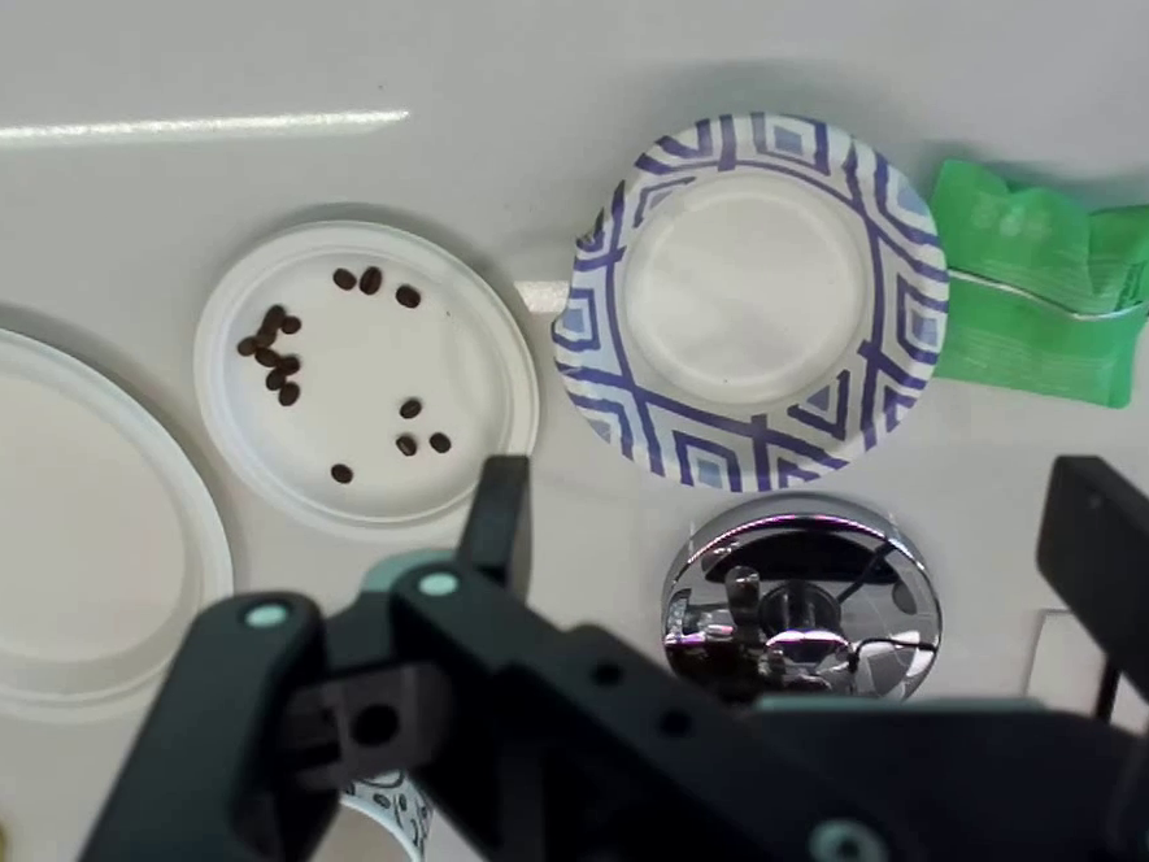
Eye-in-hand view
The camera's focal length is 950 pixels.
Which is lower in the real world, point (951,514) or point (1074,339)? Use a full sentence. The one that's lower is point (951,514).
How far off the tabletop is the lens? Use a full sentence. The lens's height over the tabletop is 377 mm.
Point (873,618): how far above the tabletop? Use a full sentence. Measured up from the tabletop, point (873,618) is at 16 mm.
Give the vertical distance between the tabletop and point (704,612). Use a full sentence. Measured up from the tabletop, point (704,612) is at 17 mm.
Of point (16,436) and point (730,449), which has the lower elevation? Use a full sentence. Of point (16,436) and point (730,449), point (16,436) is lower.
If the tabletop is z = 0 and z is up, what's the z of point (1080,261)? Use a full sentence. Measured up from the tabletop, point (1080,261) is at 23 mm.
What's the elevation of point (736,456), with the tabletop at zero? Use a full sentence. Measured up from the tabletop, point (736,456) is at 29 mm.
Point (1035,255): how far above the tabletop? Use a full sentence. Point (1035,255) is 18 mm above the tabletop.
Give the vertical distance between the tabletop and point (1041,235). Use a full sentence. Measured up from the tabletop, point (1041,235) is at 19 mm.
